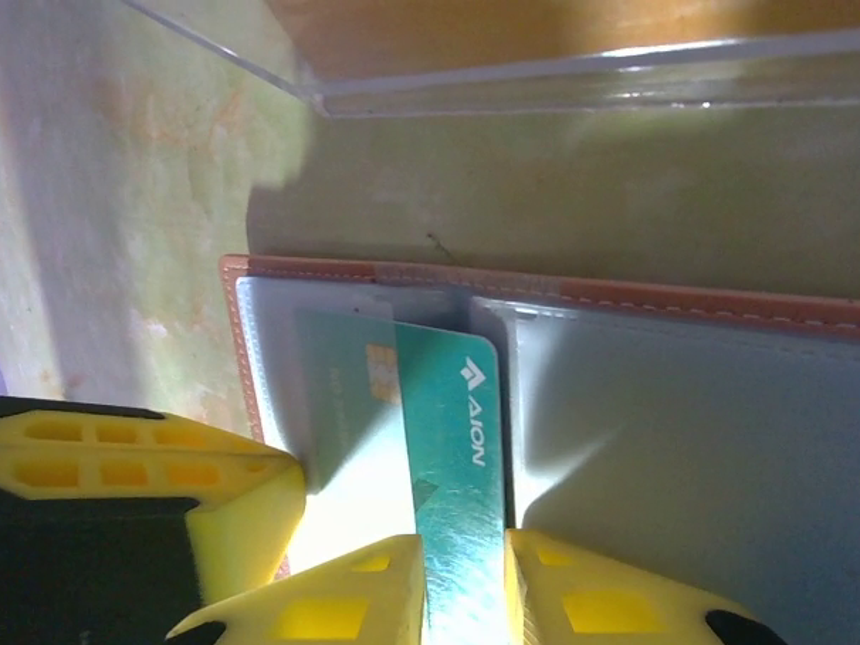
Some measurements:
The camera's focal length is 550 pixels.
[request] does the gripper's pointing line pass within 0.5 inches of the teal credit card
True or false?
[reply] False
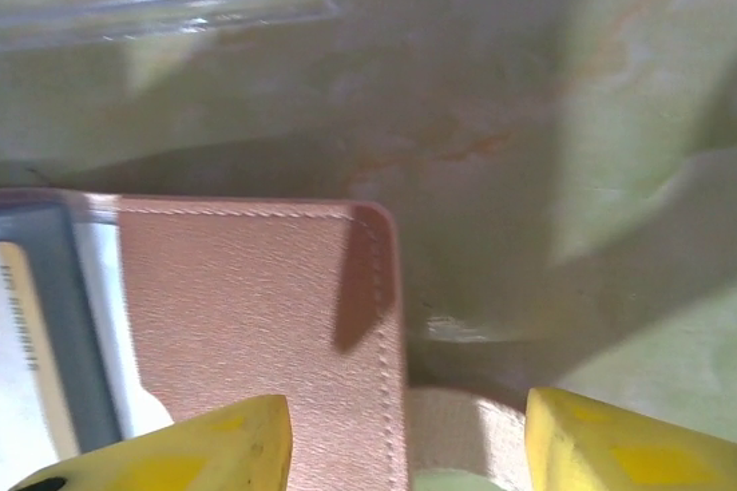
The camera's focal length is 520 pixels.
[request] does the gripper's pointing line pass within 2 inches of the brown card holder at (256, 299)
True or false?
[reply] True
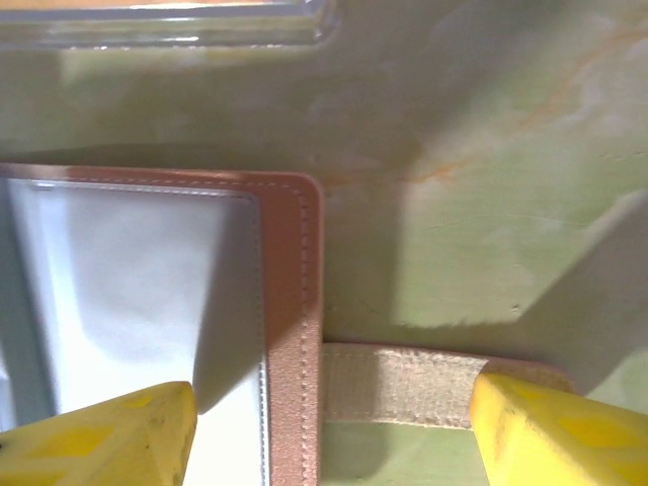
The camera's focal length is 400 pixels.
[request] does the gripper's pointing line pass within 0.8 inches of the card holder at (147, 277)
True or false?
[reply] False
